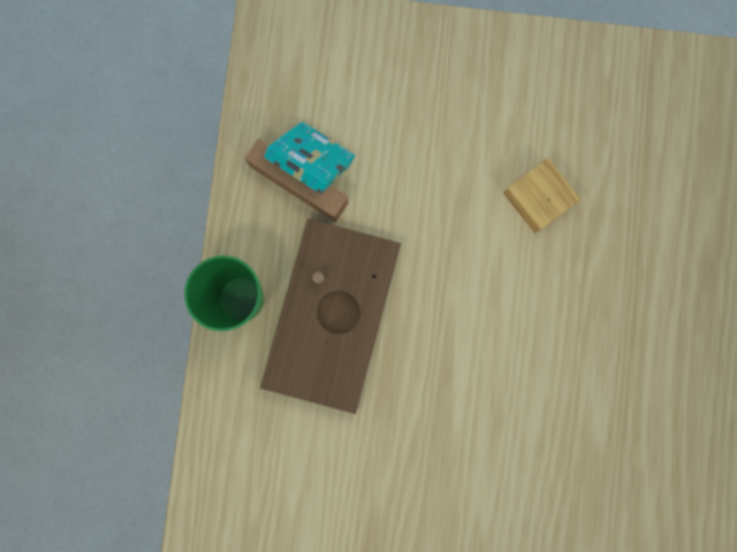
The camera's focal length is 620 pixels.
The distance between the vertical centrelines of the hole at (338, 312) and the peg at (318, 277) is 47 millimeters.
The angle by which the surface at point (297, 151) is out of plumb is 46 degrees.
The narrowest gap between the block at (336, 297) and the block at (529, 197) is 150 millimeters.
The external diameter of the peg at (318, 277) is 13 millimeters.
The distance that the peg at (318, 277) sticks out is 27 millimeters.
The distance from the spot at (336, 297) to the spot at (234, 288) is 129 millimeters.
